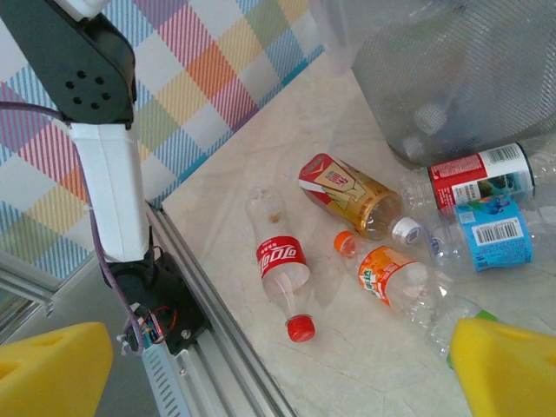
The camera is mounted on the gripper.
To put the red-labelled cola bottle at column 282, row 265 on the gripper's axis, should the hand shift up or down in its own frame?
The gripper should go down.
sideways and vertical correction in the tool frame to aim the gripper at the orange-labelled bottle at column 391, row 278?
Move 113 millimeters to the right and 137 millimeters down.
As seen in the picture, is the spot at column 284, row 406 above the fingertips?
No.
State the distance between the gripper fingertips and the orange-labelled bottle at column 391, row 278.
271 millimeters from the fingertips.
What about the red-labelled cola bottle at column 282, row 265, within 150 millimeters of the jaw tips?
no
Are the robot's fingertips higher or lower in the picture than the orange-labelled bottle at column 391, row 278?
The robot's fingertips are lower in the picture.
